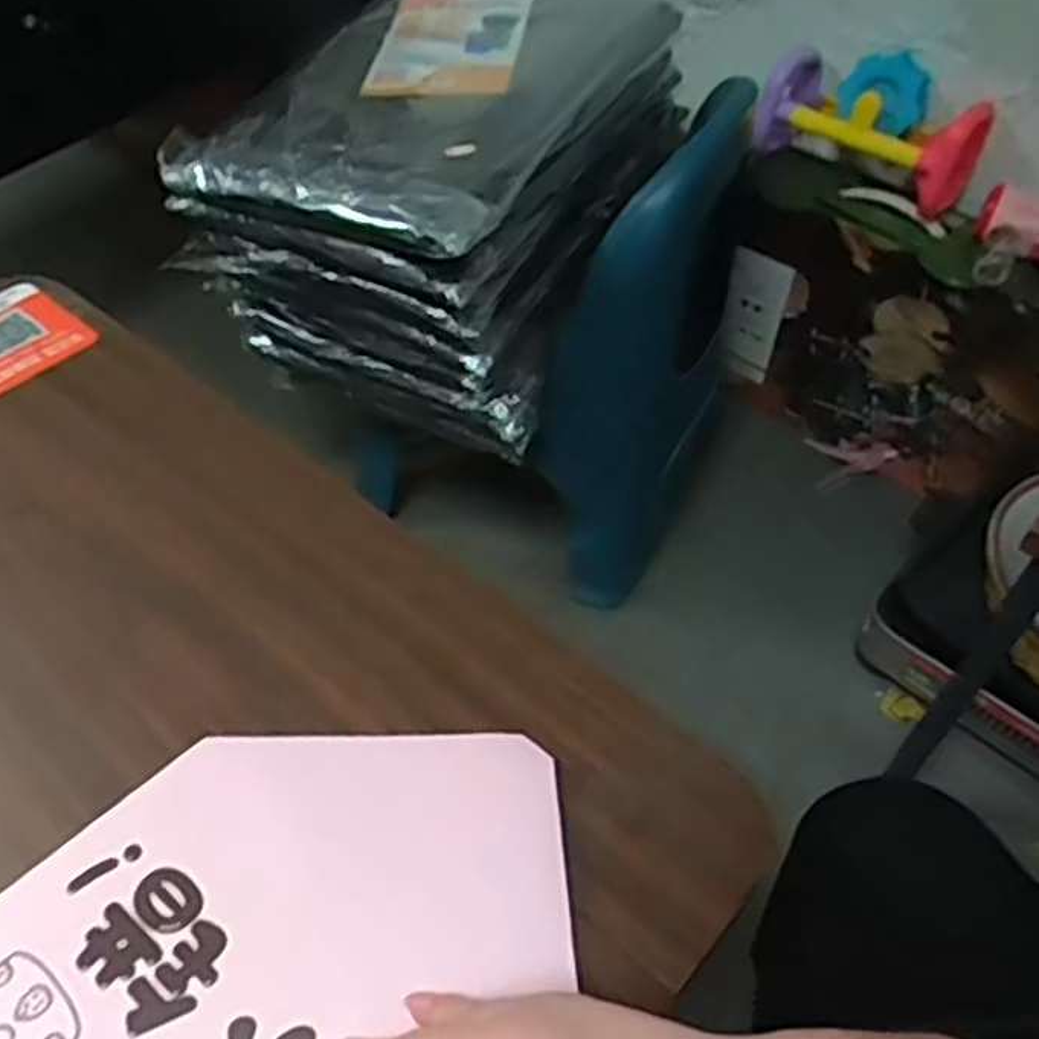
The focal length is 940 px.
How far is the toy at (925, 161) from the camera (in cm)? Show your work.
Edges: (764, 83), (975, 167)
Physical size ≈ 25.7 cm
Size in the image = √((975 − 764)² + (167 − 83)²) = 227 px
Distance from the camera = focal length × physical size ÷ size in the image = 940 × 25.7 ÷ 227 = 106.4 cm
